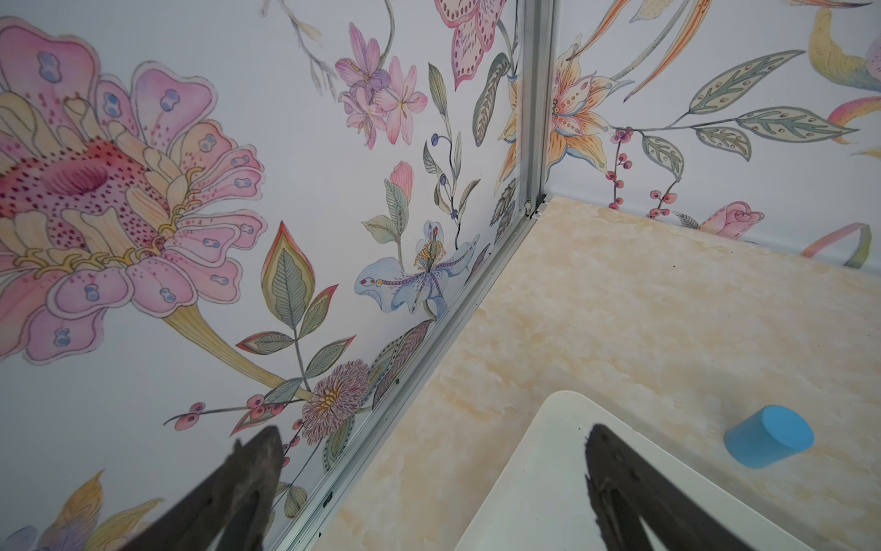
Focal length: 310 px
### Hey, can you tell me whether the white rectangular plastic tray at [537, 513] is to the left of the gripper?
No

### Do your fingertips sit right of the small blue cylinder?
No

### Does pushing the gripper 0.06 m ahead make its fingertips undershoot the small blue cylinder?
Yes

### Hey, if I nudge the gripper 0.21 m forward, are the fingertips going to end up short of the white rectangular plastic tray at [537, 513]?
No

